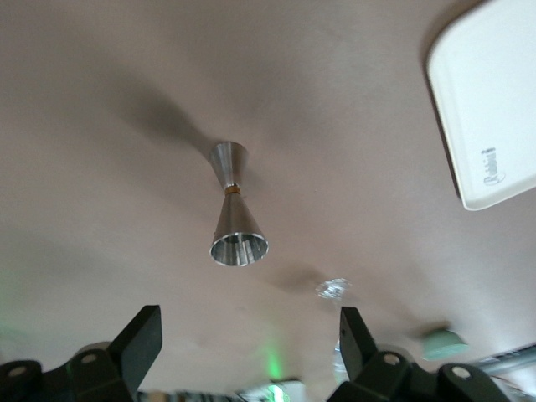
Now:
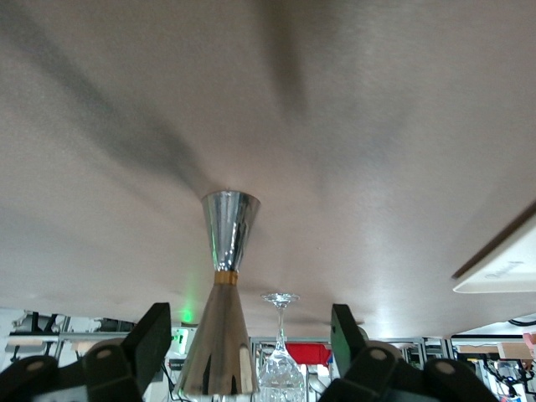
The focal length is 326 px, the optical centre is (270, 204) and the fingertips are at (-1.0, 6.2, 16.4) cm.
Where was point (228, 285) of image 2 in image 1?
[232, 193]
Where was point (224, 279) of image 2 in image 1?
[229, 190]
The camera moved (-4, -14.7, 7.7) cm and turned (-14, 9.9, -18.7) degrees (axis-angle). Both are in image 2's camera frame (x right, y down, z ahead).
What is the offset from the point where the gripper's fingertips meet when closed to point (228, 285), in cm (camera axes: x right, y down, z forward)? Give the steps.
In image 1: (232, 193)
Lens distortion: small
With the camera's turn undone = (232, 193) rotated by (14, -9.9, 18.7) degrees = (191, 88)
Shift in y = 88 - 285 = -197 px
Pixels from centre = 88 - 204 = -116 px
Depth = (focal length * move down - pixels from centre * move ahead) / shift = (326 * (-14.7) - (-116) * 7.7) / (-197) = (-4792.2 - (-893.2)) / (-197) = -3899 / (-197) = 19.8 cm
Right of the camera = (x - centre x) * depth / focal length = (228 - 270) * 19.8 / 326 = -2.6 cm
Down from the camera = (y - centre y) * depth / focal length = (285 - 204) * 19.8 / 326 = 4.9 cm
From the fingertips = (right, down, depth) - fingertips = (-2.6, 4.9, 19.8) - (-1.0, 6.2, 16.4) = (-1.6, -1.3, 3.4) cm
Would closing now pinch that exact spot? no
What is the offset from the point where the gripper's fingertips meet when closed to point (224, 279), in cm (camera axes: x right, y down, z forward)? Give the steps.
In image 1: (229, 190)
Lens distortion: small
With the camera's turn undone = (229, 190) rotated by (14, -9.9, 18.7) degrees = (188, 83)
Shift in y = 83 - 279 = -196 px
Pixels from centre = 83 - 204 = -121 px
Depth = (focal length * move down - pixels from centre * move ahead) / shift = (326 * (-14.7) - (-121) * 7.7) / (-196) = (-4792.2 - (-931.7)) / (-196) = -3860.5 / (-196) = 19.7 cm
Right of the camera = (x - centre x) * depth / focal length = (224 - 270) * 19.7 / 326 = -2.8 cm
Down from the camera = (y - centre y) * depth / focal length = (279 - 204) * 19.7 / 326 = 4.5 cm
From the fingertips = (right, down, depth) - fingertips = (-2.8, 4.5, 19.7) - (-1.0, 6.2, 16.4) = (-1.8, -1.7, 3.3) cm
Would closing now pinch that exact spot? no
